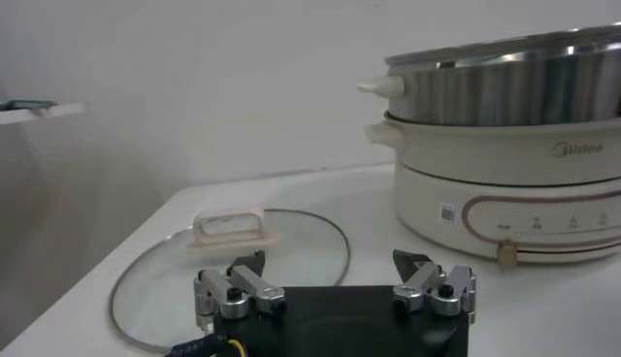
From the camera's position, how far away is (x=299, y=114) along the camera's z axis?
0.695 m

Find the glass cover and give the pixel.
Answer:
(291, 247)

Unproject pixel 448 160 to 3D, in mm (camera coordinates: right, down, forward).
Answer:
(139, -22, 328)

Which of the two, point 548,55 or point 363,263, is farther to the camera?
point 363,263

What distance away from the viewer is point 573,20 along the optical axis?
2.052 ft

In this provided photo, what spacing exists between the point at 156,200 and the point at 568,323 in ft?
2.528

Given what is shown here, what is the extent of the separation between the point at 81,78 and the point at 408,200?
70.7 centimetres

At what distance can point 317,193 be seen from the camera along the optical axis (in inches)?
23.60

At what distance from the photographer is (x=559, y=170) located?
27.7cm

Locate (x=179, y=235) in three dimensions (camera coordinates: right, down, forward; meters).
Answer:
(-0.209, 0.083, 0.493)

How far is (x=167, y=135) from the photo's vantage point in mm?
707

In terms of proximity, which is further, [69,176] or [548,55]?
[69,176]

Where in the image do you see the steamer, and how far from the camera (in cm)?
[504, 194], 30.0 cm

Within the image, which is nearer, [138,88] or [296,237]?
[296,237]

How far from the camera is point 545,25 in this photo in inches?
24.80

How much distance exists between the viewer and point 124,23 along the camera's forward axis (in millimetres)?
633

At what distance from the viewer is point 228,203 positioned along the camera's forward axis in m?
0.604

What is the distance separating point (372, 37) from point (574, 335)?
1.896ft

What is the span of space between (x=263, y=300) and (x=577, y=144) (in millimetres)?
286
